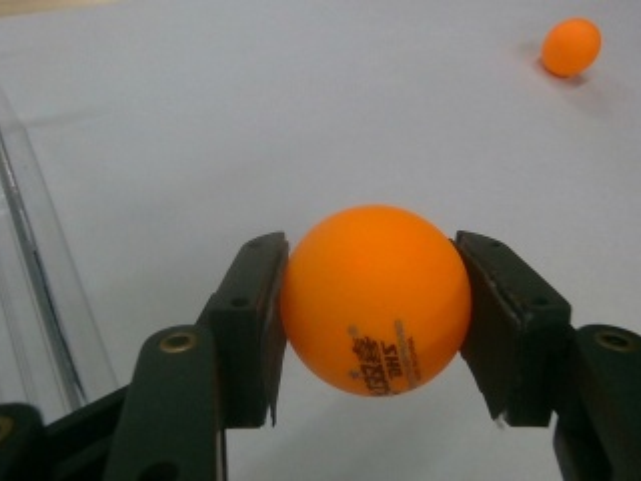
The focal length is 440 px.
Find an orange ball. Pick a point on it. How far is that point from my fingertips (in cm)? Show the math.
Where the fingertips would meet: pixel (365, 269), depth ≈ 11.4 cm
Orange ball: pixel (377, 283), depth ≈ 7.5 cm
Forward = object depth − fingertip depth = 7.5 − 11.4 = -3.9 cm
Right of the fingertips ≈ -0.1 cm
Down from the fingertips ≈ 0.0 cm
Straight-line distance = √(forward² + right² + down²) = √((-3.9)² + (-0.1)² + 0.0²) = 3.9 cm
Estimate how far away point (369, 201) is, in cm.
24.0
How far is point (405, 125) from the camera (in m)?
0.280
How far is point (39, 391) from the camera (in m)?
0.163
